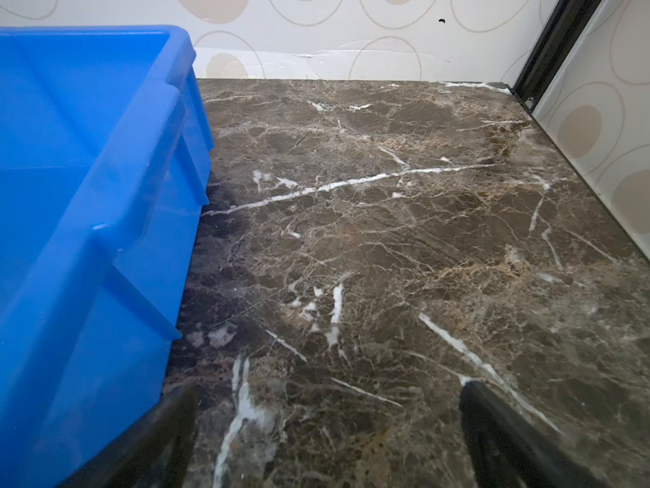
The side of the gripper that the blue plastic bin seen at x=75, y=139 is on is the left.
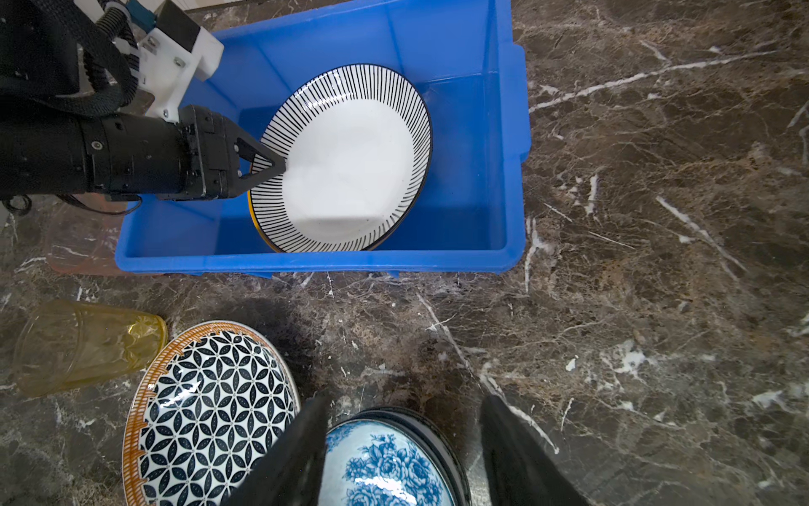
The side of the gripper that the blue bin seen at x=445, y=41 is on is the right.
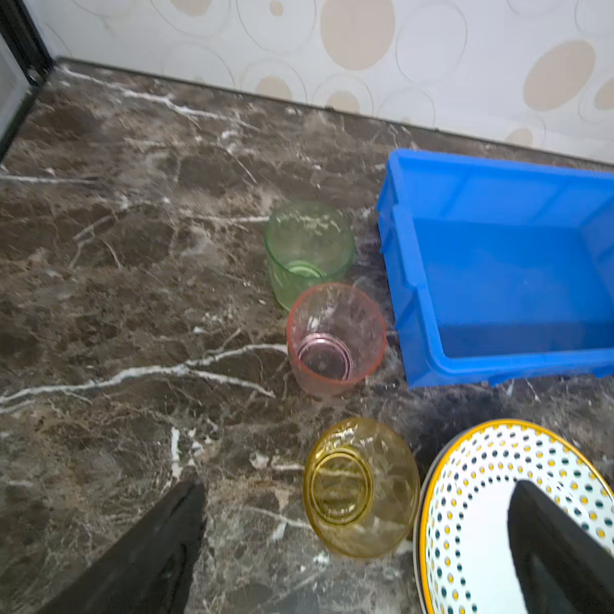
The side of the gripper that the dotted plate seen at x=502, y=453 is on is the right.
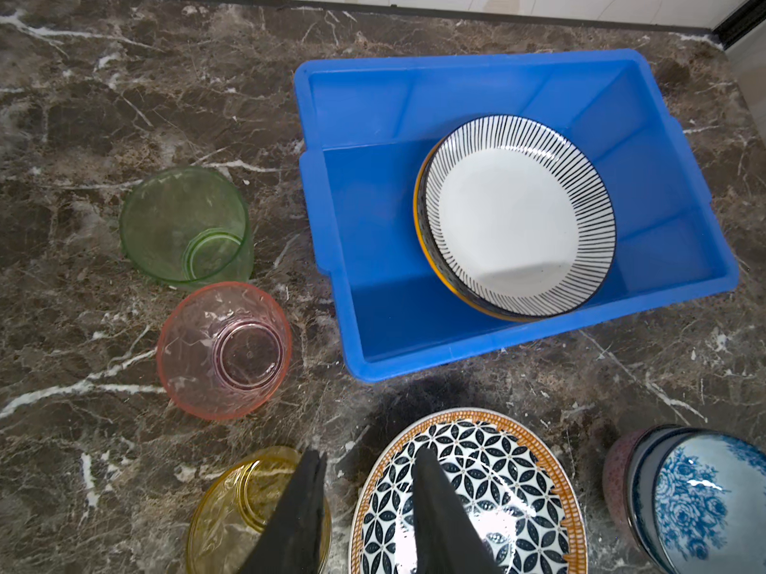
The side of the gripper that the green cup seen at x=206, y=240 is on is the left.
